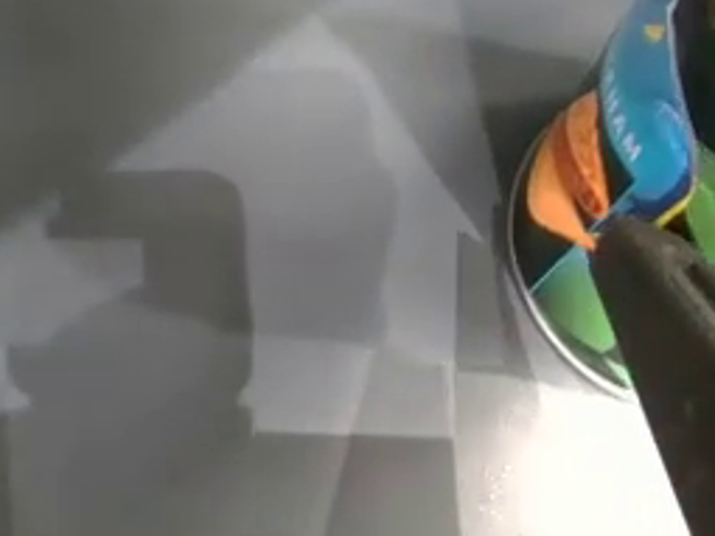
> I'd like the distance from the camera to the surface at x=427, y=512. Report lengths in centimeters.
Looks like 16.1 cm.
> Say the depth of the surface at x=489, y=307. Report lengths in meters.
The depth is 0.175 m.
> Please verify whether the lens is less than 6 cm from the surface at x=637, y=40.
No.
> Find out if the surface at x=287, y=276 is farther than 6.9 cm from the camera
Yes.
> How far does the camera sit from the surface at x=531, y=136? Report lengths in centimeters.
The surface at x=531, y=136 sits about 18.7 cm away.
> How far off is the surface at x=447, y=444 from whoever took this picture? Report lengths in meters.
Looks like 0.165 m.
